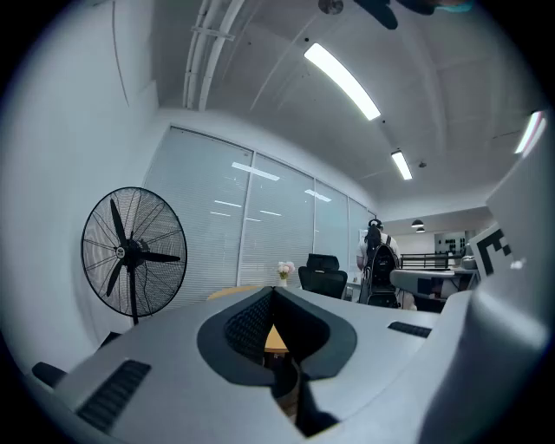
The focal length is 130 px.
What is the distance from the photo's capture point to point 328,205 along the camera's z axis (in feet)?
7.50

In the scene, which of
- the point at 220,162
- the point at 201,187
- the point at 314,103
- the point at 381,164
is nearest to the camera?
the point at 201,187

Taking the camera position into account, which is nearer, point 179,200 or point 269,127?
point 179,200

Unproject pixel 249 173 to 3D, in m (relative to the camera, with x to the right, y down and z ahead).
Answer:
(-0.343, -0.604, 1.533)

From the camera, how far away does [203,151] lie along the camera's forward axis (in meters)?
1.26

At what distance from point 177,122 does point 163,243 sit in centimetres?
144.2

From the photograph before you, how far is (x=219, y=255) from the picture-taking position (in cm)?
124.9

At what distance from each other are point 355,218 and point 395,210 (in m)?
2.10

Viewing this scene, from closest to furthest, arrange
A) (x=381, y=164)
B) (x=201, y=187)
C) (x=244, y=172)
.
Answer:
(x=201, y=187)
(x=244, y=172)
(x=381, y=164)

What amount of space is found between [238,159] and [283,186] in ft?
2.26

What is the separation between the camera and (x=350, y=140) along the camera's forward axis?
233.5 centimetres

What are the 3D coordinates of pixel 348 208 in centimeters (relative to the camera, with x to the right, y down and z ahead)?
(157.6, -32.0, 269.5)

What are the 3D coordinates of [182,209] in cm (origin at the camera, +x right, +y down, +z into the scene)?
(-91.9, -13.1, 110.8)

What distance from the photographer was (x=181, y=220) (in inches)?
43.05

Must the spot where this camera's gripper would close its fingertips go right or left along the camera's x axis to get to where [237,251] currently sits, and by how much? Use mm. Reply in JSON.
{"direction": "left", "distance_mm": 436}

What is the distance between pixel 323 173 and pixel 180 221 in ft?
7.82

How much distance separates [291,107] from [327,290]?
2854mm

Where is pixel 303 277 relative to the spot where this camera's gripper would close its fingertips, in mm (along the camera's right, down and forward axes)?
(291, 564, 1276)

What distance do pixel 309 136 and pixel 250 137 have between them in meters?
1.31

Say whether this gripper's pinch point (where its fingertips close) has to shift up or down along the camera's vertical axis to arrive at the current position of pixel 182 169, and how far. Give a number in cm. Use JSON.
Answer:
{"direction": "up", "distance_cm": 60.8}

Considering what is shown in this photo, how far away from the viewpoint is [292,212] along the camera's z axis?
1809 mm

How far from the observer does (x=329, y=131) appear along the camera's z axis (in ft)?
7.35

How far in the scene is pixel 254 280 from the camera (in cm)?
140.1

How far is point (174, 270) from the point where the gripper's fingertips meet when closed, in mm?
843

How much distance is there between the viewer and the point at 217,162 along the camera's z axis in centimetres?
133.6

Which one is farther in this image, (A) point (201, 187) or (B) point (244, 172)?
(B) point (244, 172)
